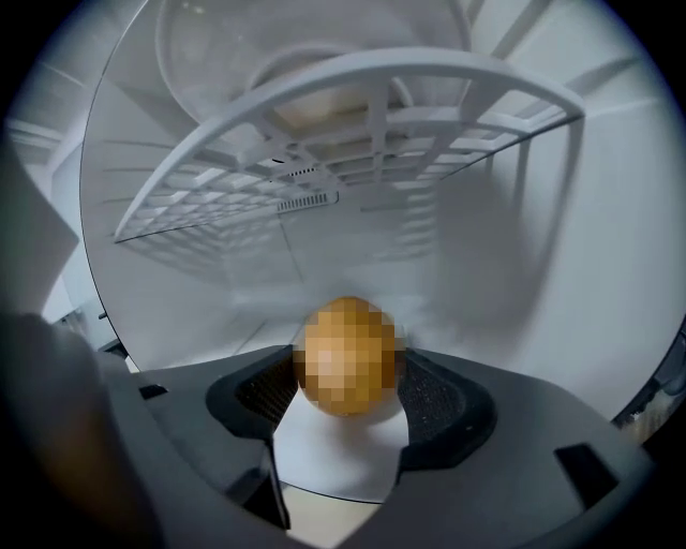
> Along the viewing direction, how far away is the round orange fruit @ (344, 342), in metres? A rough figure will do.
0.08 m
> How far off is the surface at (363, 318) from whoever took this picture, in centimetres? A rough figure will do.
9 cm
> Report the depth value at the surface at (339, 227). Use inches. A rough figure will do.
8 in
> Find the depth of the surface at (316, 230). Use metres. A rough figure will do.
0.20 m
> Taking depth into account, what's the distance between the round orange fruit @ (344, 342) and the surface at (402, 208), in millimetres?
153 mm
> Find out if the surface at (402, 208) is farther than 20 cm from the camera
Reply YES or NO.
NO
